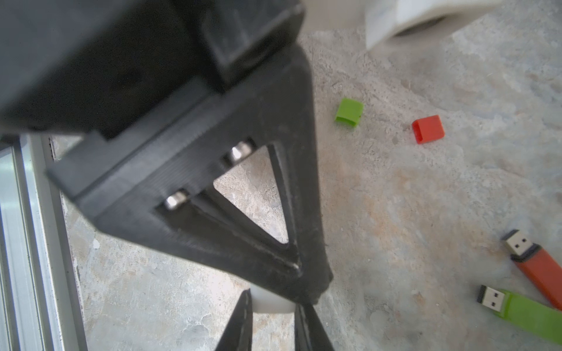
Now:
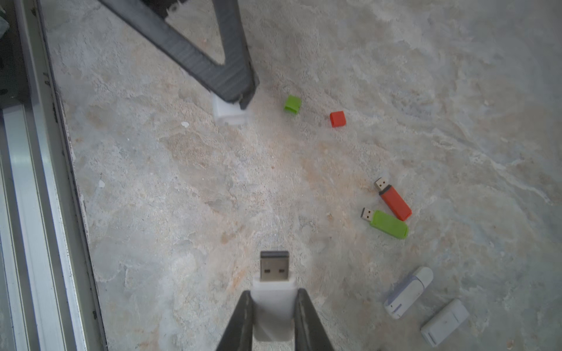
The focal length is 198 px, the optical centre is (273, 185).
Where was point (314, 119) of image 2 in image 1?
[385, 132]
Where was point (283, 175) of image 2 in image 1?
[338, 228]
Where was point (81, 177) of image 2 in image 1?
[73, 235]
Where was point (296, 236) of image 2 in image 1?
[360, 327]
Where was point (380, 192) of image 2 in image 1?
[515, 257]
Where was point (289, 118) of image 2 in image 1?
[343, 134]
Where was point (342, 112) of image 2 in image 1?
[436, 118]
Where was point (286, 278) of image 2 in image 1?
moved
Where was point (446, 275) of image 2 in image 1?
out of view
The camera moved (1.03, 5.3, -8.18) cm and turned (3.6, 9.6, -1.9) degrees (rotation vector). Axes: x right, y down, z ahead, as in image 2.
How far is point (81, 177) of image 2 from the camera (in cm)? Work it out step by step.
Same point in image 1: (73, 235)
Lens distortion: small
With the camera's turn undone = (73, 235) rotated by (-3.6, -9.6, 1.9) degrees = (-16, 253)
Disparity in x = -16 - 81 = -97 px
Pixels from centre = -16 - 273 = -289 px
Depth = (focal length * move right - pixels from centre * move ahead) / disparity = (198 * 1.03 - (-289) * (-8.18)) / (-97) = (203.94 - 2364.02) / (-97) = -2160.08 / (-97) = 22.3 cm
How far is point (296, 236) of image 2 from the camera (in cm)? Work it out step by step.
Same point in image 1: (360, 327)
Lens distortion: small, but non-square pixels can throw off triangulation
Depth ≈ 22.8 cm
